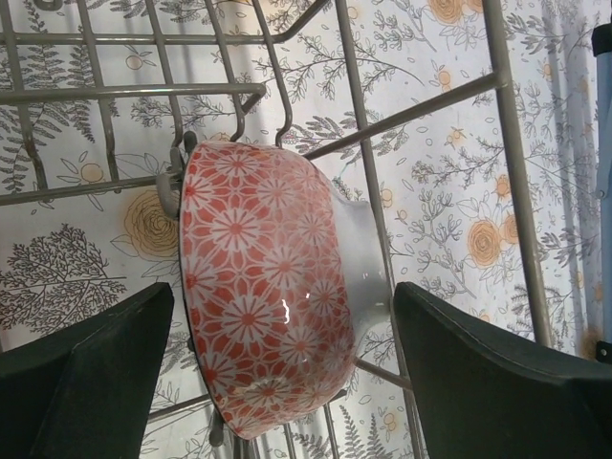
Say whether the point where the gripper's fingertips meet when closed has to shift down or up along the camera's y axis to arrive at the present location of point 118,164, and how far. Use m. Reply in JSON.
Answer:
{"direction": "up", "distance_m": 0.055}

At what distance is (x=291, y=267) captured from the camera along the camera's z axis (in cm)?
11.8

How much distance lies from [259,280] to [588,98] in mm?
460

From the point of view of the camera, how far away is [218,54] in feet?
0.815

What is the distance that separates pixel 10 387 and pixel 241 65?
0.762 feet

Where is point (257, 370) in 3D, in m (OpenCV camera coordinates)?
(-0.014, 0.041, 0.117)

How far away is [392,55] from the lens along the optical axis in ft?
1.021

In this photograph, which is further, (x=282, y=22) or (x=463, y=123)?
(x=463, y=123)

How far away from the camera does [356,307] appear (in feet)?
0.437

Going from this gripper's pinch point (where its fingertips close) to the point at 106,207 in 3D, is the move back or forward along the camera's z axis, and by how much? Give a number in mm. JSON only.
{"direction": "forward", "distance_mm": 66}

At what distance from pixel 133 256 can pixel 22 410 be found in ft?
0.545

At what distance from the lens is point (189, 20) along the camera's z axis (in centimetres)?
24.1

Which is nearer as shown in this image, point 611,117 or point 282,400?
point 282,400

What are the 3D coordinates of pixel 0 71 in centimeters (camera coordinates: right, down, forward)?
(-15.1, -7.8, 19.6)

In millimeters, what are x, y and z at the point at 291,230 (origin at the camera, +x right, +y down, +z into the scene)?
(-4, 0, 122)

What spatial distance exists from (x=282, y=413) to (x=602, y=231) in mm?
395

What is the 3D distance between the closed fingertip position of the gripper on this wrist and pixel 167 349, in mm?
115

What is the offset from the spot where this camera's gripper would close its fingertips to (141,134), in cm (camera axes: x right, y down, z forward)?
(-8.4, -7.3, 7.6)

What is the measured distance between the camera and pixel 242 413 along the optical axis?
0.123m

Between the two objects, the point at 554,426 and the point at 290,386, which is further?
the point at 290,386

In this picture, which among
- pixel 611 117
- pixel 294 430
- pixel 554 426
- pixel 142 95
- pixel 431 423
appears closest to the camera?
pixel 554 426

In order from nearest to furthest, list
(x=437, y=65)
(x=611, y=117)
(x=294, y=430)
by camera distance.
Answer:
1. (x=294, y=430)
2. (x=437, y=65)
3. (x=611, y=117)

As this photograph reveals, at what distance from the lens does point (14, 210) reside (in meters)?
0.196

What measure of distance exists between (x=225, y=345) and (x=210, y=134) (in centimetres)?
16.1

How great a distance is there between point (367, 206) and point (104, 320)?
9.8 centimetres

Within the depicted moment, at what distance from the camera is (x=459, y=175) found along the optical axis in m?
0.338

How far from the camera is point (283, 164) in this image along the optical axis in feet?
0.450
